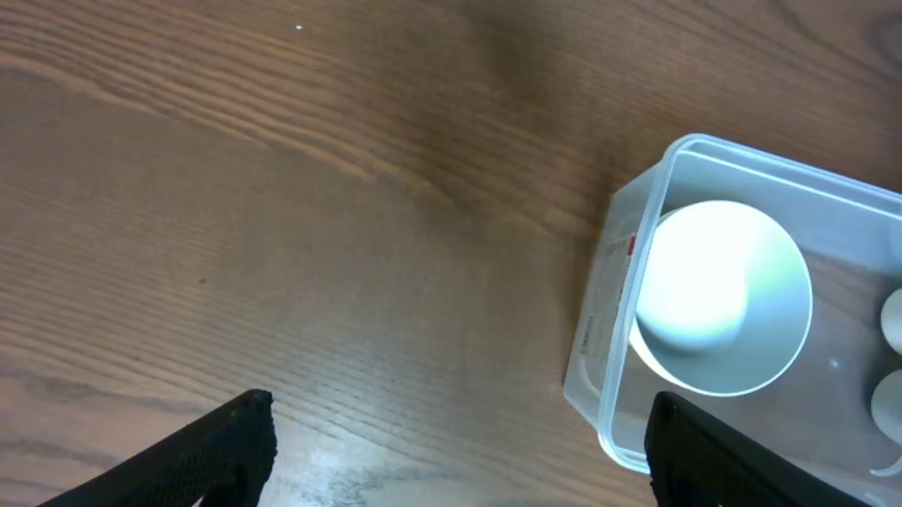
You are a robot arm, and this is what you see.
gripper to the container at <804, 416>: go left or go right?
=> right
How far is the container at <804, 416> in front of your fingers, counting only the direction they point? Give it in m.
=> 0.186
